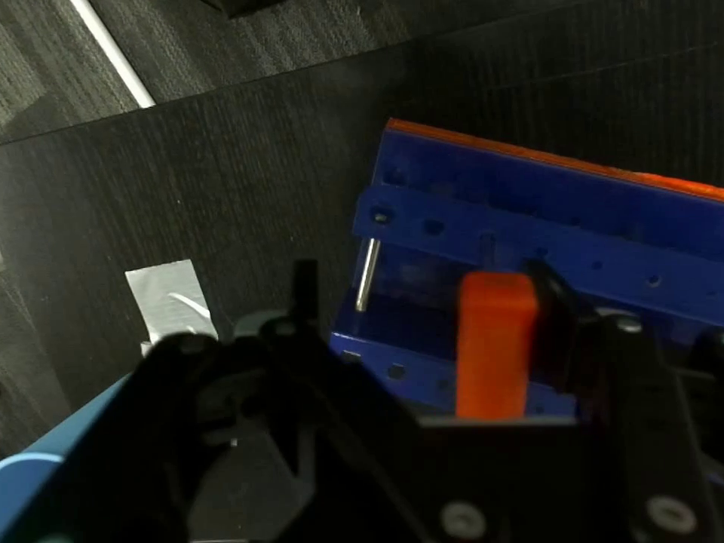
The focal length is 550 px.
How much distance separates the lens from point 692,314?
22.8cm

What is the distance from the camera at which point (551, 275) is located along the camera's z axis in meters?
0.156

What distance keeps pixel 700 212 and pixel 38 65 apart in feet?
4.874

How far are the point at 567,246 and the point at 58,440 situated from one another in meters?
0.237

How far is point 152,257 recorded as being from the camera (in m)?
0.342

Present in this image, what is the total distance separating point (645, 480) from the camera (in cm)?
7.3

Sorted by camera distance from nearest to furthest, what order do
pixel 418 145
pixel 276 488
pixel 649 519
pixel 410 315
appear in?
pixel 649 519 → pixel 418 145 → pixel 410 315 → pixel 276 488

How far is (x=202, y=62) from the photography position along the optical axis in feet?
4.211

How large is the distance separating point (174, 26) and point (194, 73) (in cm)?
10.8

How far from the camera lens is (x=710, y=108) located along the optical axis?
0.270m

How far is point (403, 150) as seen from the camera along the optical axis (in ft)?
0.833

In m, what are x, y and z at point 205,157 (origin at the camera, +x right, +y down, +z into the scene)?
(-0.089, -0.065, 0.312)

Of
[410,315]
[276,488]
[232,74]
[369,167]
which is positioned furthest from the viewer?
[232,74]

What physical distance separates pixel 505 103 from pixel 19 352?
1.827 metres

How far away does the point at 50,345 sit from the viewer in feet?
1.255

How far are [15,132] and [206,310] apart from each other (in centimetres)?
135.1

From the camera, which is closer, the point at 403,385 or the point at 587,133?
the point at 403,385

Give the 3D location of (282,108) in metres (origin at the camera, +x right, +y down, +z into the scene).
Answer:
(-0.043, -0.087, 0.295)

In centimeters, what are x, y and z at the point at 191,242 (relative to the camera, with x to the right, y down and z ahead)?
(-10.4, -1.8, 33.4)

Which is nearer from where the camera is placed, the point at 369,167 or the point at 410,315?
the point at 410,315

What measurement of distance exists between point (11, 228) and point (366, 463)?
360 millimetres

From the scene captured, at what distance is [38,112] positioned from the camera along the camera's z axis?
4.421 feet

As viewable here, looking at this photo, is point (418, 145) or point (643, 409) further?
point (418, 145)
